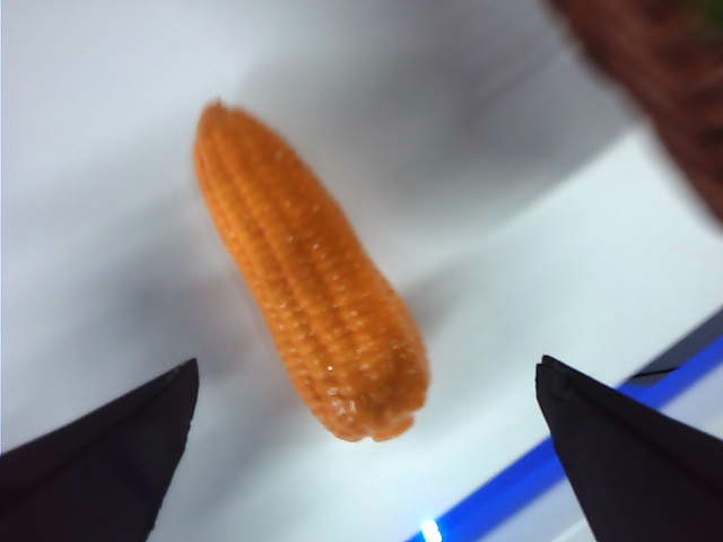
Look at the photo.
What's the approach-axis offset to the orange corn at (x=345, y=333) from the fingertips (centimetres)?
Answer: 2.3 centimeters.
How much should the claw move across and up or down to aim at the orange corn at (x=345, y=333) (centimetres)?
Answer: Left: 0.7 centimeters and up: 0.0 centimeters.
